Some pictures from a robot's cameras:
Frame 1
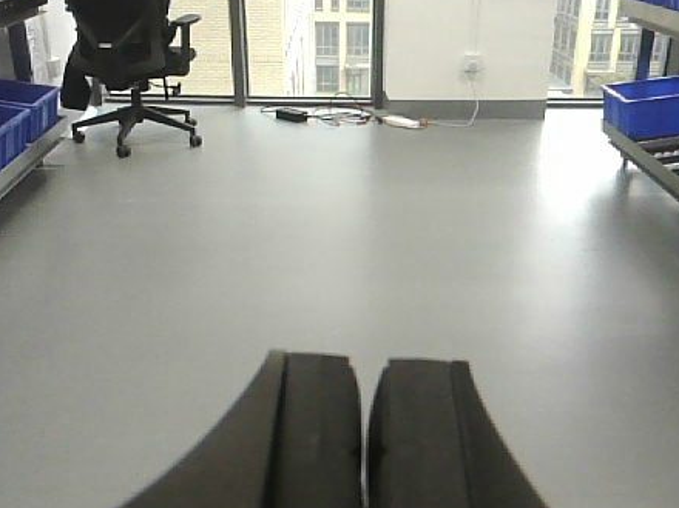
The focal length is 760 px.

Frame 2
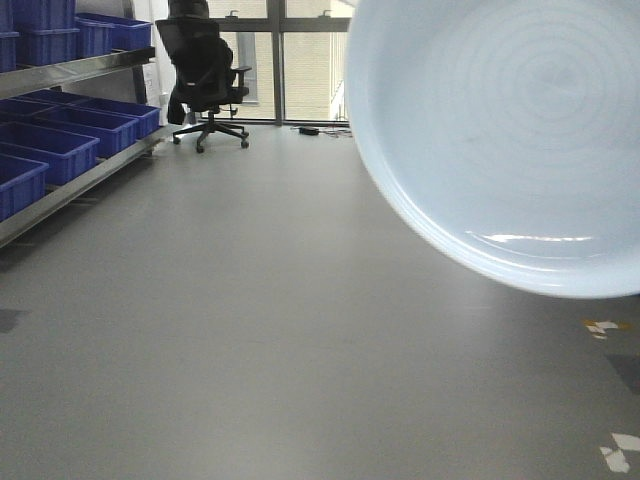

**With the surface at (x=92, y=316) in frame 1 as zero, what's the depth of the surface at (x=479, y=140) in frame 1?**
It's 1.63m deeper.

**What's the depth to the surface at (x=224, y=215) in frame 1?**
Looks like 2.86m.

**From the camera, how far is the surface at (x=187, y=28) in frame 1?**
3.66m from the camera.

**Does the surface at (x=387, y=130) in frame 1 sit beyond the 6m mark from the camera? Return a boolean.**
false

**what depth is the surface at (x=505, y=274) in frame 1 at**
Depth: 2.37m.

